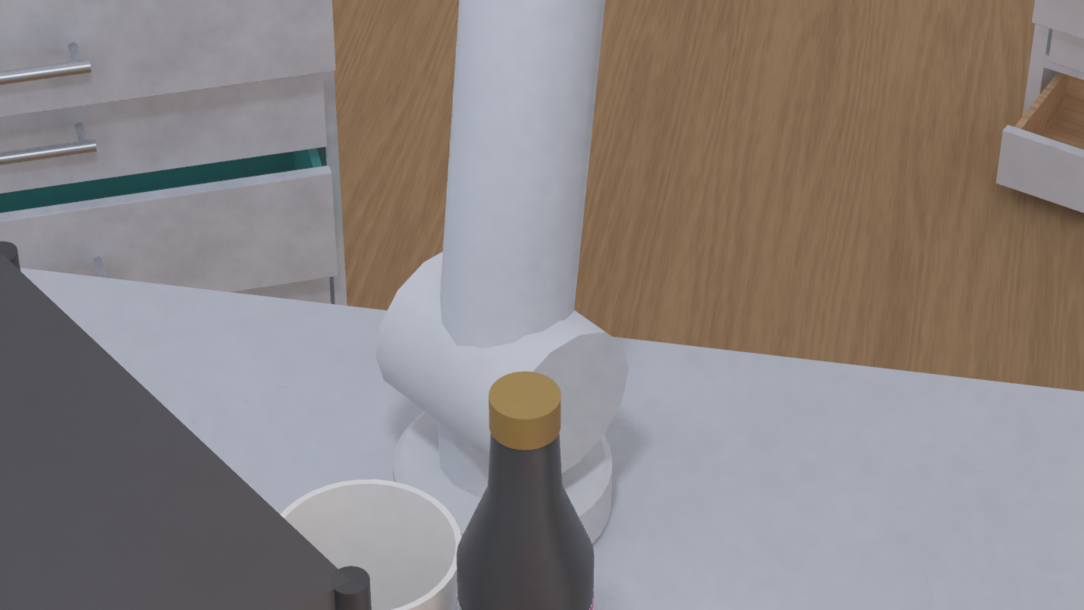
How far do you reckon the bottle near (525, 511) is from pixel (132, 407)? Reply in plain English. About 21.0 cm apart.
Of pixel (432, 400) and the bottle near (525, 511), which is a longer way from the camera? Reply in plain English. pixel (432, 400)
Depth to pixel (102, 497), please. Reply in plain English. Around 97.8 cm.
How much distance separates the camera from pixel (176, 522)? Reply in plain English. Somewhere near 96.8 cm.
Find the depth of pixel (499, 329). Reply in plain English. Approximately 130.8 cm.
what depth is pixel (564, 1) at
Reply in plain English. Its depth is about 120.7 cm.
